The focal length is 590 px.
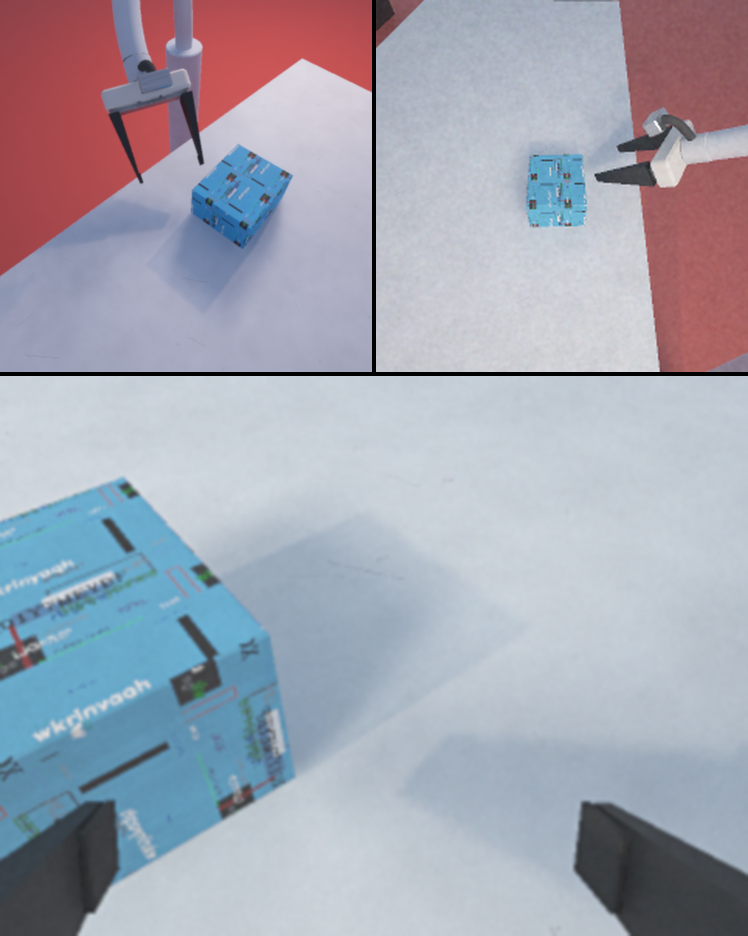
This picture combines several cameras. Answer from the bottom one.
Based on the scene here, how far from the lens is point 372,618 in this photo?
244mm

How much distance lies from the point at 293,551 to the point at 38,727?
0.172 m

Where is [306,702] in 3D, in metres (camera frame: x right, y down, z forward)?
(-0.025, 0.017, 0.213)

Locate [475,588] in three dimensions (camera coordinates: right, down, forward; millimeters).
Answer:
(41, -28, 257)

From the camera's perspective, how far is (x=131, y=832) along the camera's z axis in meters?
0.154

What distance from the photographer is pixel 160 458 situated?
34.5 centimetres

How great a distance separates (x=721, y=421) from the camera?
0.356m

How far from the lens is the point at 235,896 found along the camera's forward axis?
0.162 m

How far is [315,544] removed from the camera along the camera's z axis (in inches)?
11.06

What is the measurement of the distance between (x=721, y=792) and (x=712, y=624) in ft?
0.251

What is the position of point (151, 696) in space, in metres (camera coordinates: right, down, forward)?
(-0.051, 0.009, 0.131)

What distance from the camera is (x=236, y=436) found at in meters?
0.362

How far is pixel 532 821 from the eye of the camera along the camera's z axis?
18.1cm

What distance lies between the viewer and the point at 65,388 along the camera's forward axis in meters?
0.425
